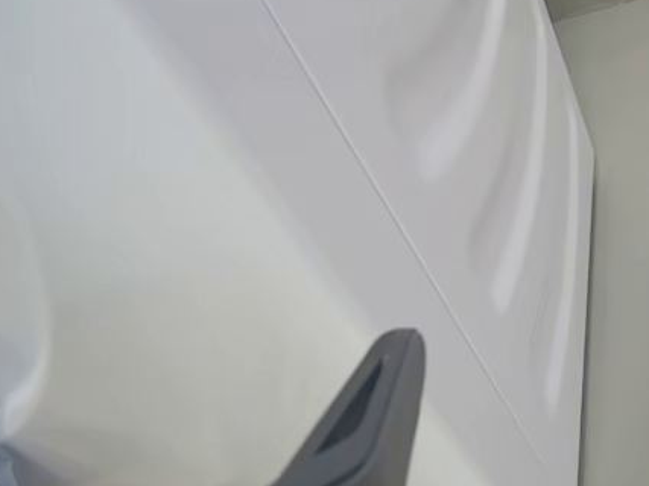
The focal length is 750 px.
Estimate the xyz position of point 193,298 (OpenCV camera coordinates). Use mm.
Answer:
(-41, 18, 271)

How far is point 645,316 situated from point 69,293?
371 mm

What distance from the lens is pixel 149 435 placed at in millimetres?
357

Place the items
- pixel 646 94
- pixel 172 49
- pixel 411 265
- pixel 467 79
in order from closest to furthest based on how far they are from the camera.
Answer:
pixel 172 49 → pixel 411 265 → pixel 467 79 → pixel 646 94

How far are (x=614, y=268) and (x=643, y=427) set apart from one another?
0.484 ft

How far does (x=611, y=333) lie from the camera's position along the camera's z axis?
502 mm

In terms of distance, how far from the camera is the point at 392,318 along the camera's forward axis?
0.892 feet

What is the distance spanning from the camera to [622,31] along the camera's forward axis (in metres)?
0.78

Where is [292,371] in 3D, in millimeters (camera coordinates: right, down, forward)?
(-10, 47, 289)

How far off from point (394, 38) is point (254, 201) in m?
0.12

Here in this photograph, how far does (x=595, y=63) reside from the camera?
0.76 metres

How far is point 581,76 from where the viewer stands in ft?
2.48

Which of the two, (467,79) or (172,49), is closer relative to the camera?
(172,49)

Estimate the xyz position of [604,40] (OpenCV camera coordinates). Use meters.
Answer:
(0.304, -0.227, 0.783)

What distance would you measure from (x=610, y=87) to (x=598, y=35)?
118mm

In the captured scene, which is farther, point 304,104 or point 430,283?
point 430,283

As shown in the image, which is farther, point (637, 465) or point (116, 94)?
point (637, 465)

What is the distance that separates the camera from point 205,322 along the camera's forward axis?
0.28 m

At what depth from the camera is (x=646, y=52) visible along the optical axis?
724mm

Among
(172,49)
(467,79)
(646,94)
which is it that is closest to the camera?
(172,49)

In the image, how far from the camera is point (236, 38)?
0.734 ft

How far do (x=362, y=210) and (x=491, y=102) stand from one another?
17.1 cm

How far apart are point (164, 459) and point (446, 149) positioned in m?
0.19
